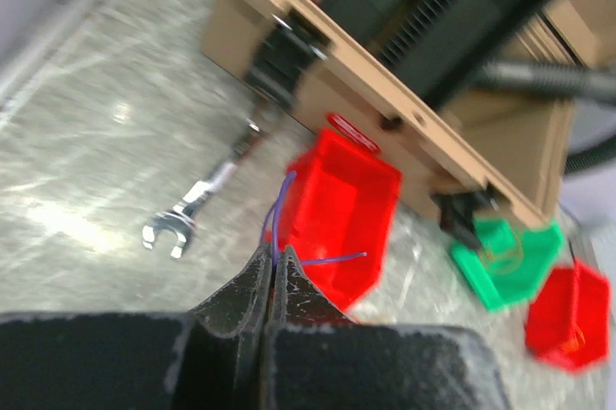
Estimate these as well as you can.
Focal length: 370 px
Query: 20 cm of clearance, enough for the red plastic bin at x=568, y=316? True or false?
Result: True
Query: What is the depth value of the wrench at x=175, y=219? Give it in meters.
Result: Roughly 0.391 m.
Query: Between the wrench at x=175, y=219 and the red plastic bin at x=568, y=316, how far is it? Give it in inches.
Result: That's roughly 25.0 in.
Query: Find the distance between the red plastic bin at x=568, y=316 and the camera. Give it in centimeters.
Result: The depth is 60.0 cm.
